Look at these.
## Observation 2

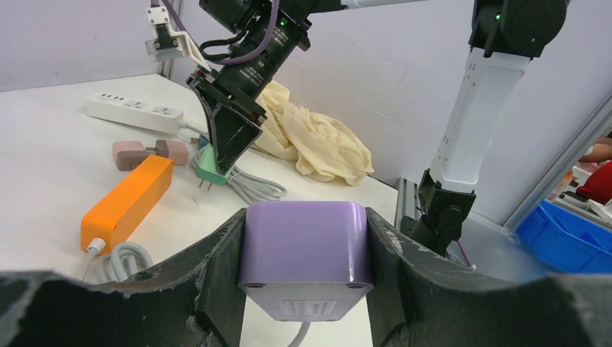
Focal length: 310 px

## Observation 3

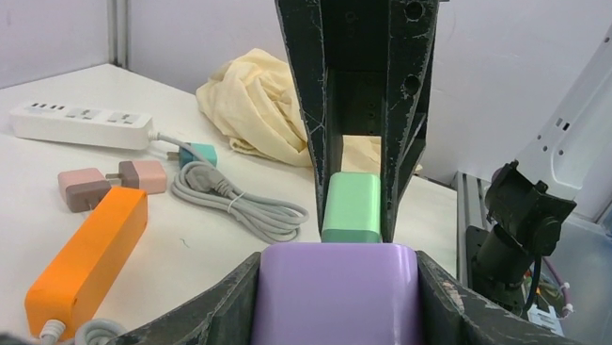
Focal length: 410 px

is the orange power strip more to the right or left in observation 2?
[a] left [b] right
[a]
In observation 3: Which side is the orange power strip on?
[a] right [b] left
[b]
